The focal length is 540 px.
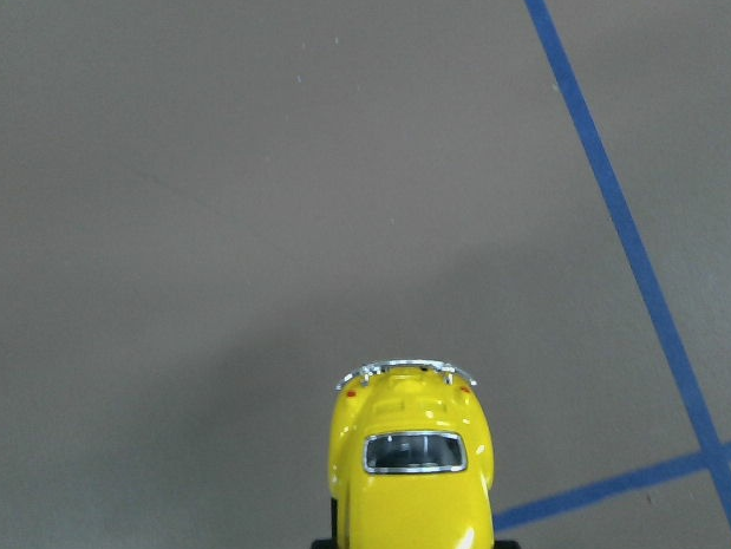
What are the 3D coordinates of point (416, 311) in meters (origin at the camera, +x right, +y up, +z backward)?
(0.027, -0.020, -0.293)

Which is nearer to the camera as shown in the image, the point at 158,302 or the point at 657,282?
the point at 657,282

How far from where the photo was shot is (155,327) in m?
0.30

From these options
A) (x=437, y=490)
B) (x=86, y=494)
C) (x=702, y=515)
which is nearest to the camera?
(x=437, y=490)

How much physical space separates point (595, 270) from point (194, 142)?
0.23 m

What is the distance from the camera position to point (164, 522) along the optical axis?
295 mm

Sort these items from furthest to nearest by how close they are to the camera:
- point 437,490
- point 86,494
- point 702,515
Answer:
point 86,494 > point 702,515 > point 437,490

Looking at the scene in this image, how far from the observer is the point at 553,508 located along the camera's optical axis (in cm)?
27.8

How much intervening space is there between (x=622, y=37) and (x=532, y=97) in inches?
2.33

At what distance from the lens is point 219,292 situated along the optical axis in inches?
11.91

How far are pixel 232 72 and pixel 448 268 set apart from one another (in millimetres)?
166

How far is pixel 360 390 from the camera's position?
0.552ft

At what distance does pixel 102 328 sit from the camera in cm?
30.6

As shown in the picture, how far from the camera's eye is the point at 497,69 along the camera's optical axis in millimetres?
299

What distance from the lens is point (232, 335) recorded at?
0.984ft

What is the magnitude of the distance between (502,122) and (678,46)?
103 millimetres

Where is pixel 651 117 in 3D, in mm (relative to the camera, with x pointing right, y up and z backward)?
(153, 84, -290)

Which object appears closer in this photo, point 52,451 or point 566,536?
point 566,536

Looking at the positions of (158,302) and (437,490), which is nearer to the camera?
(437,490)

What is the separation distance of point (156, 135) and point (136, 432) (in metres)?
0.17

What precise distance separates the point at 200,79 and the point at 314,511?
24.8 centimetres

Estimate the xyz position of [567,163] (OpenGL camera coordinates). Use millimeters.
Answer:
(109, 60, -292)

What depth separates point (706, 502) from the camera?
273 mm
